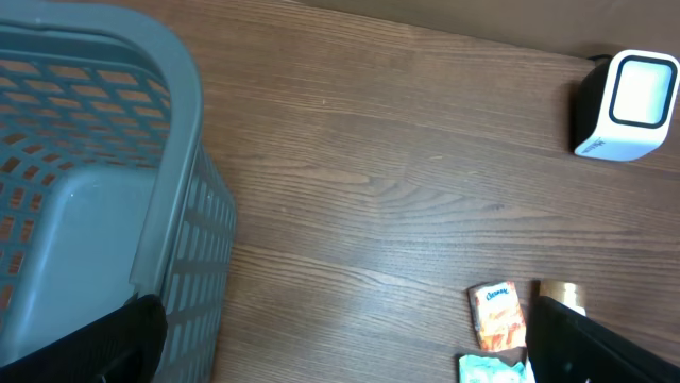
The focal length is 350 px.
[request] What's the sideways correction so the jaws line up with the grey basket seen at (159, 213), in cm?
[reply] 8.9 centimeters left
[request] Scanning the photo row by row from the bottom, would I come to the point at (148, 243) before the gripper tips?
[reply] no
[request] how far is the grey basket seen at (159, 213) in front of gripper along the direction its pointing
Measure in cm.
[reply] 7.6 centimeters
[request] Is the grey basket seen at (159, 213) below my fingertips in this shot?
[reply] no
